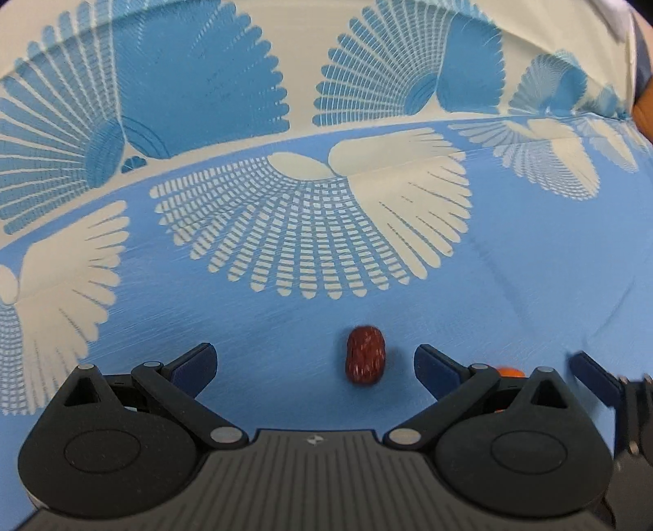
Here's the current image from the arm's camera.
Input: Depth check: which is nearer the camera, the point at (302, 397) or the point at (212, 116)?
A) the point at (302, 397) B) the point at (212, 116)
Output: A)
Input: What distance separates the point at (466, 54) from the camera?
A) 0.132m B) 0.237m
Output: B)
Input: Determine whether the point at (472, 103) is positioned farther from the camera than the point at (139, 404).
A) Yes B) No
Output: A)
